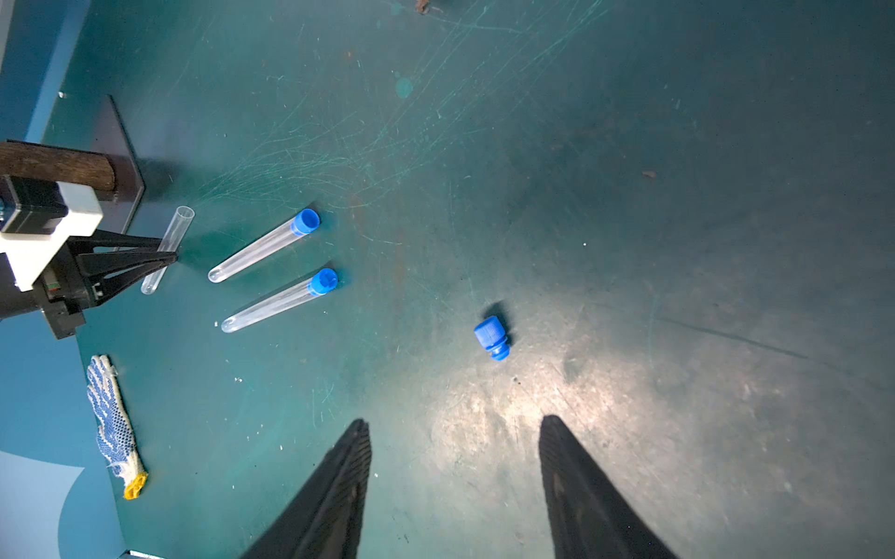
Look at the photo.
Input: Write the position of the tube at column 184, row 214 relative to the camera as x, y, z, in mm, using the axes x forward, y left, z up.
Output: (340, 285, 47)
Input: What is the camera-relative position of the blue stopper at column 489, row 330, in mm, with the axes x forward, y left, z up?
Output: (172, -23, -35)
